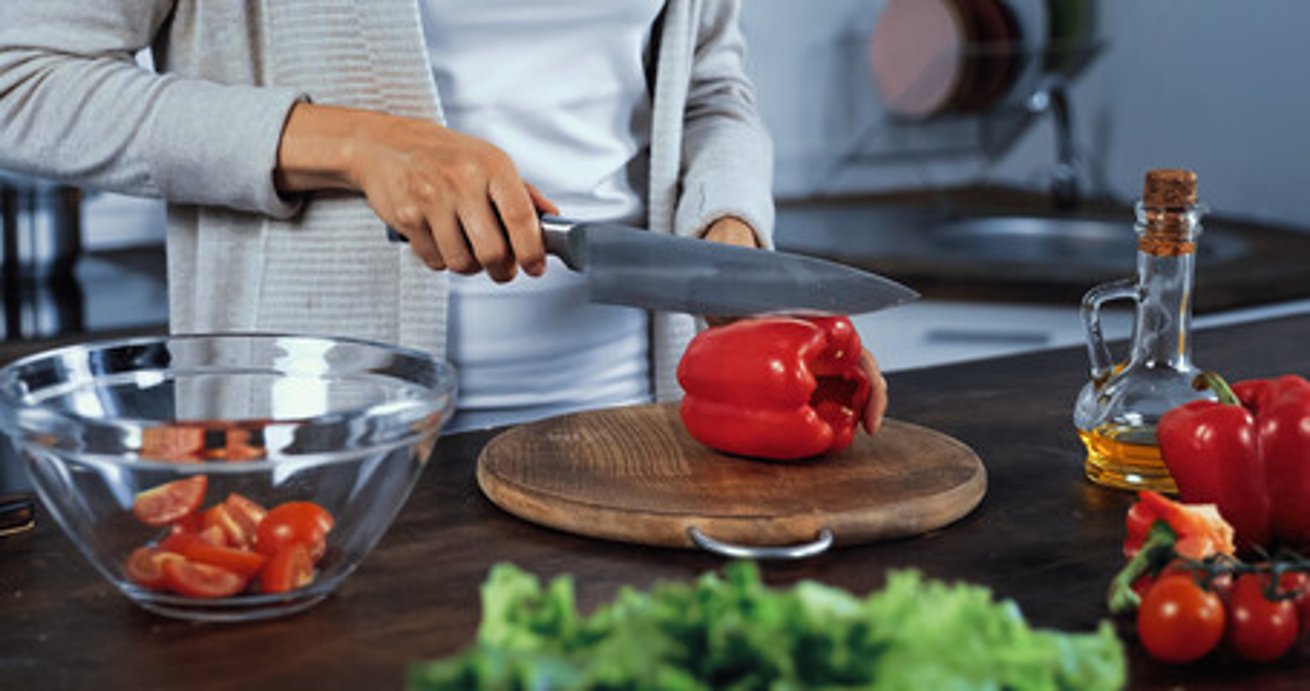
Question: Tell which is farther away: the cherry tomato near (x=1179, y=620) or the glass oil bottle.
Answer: The glass oil bottle is deeper.

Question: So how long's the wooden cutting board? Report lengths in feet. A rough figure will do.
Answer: It's 1 foot long.

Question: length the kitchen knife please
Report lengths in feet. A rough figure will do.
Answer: 1 foot, roughly.

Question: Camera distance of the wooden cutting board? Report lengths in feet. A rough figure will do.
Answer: 5 feet from the camera.

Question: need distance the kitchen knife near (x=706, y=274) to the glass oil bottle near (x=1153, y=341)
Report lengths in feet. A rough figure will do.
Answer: Roughly 1 foot.

